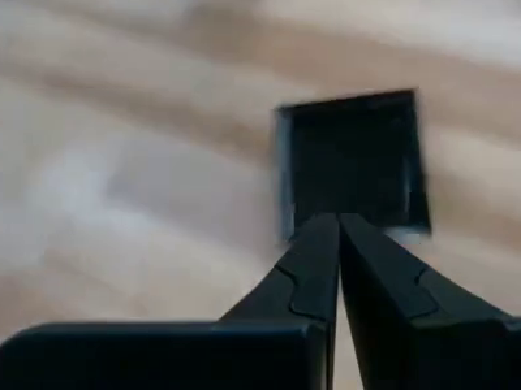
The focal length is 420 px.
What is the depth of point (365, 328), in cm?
7.8
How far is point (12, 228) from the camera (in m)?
0.224
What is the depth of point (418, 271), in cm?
7.2
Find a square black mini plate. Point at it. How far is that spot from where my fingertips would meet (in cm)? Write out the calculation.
Where the fingertips would meet: pixel (343, 227), depth ≈ 10.9 cm
Square black mini plate: pixel (348, 138), depth ≈ 19.2 cm
Forward = object depth − fingertip depth = 19.2 − 10.9 = 8.3 cm
Right of the fingertips ≈ 1.1 cm
Down from the fingertips ≈ -2.6 cm
Distance = √(forward² + right² + down²) = √(8.3² + 1.1² + (-2.6)²) = 8.8 cm
